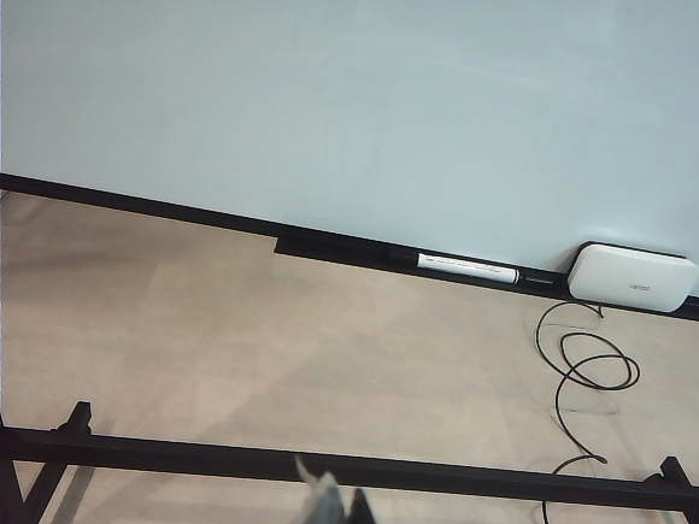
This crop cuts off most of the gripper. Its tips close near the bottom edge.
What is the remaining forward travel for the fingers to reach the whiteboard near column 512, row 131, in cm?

43.2

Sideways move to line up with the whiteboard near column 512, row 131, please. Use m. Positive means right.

0.109

